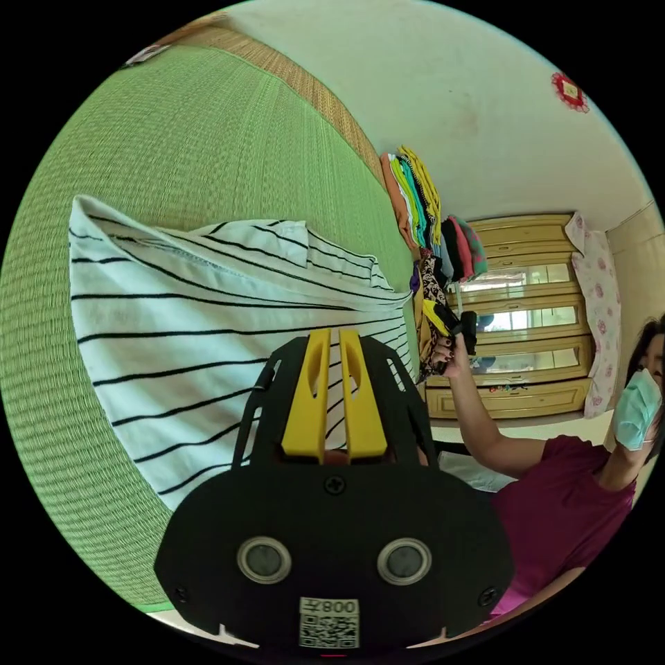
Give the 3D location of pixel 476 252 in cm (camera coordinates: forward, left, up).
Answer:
(106.7, -99.1, 59.7)

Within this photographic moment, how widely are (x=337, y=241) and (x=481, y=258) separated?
1327mm

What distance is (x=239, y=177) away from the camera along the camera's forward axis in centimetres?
15.8

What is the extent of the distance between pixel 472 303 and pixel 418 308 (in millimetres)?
1176

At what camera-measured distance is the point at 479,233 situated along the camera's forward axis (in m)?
1.34

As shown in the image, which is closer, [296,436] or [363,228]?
[296,436]

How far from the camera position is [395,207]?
71.5cm

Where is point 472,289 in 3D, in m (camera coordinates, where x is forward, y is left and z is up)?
(1.498, -1.262, 0.451)

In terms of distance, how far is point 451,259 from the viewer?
1.16 m

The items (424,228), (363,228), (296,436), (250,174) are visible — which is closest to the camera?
(296,436)

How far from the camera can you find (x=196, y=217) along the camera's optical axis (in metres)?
0.12

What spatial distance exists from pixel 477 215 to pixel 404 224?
1286mm

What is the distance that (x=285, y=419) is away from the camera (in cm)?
7.0

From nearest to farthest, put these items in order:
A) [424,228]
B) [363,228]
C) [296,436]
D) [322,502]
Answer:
[322,502] < [296,436] < [363,228] < [424,228]

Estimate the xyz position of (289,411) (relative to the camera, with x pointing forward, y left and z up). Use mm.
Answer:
(74, 18, -29)

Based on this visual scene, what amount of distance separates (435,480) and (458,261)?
58.91 inches

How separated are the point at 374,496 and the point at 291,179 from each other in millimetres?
346

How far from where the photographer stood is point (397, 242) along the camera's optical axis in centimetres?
70.4

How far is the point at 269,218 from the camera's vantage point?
0.630 feet

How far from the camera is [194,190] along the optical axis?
0.393ft

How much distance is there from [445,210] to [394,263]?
1.28m

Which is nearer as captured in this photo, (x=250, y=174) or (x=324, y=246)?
(x=250, y=174)
